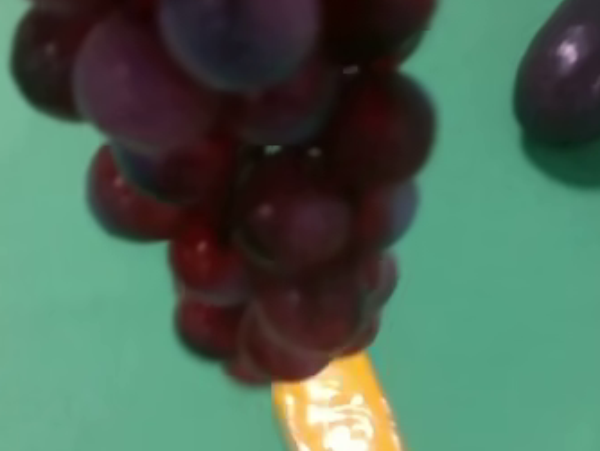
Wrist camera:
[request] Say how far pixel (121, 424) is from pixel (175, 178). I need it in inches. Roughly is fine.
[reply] 8 inches
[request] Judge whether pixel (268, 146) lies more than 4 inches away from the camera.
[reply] yes
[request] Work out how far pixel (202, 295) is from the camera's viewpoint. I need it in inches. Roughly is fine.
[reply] 7 inches
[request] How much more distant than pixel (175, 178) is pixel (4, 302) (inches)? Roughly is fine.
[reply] 8 inches
